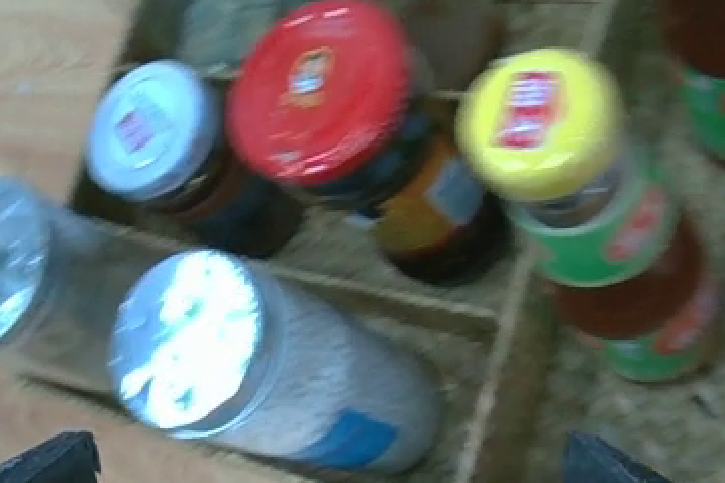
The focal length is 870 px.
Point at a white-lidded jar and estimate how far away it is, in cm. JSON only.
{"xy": [247, 366], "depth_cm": 25.7}
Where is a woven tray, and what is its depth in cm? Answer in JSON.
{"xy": [717, 427], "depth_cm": 33.4}
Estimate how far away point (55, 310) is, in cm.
31.3
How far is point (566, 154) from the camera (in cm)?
18.4
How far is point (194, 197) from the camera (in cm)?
38.3
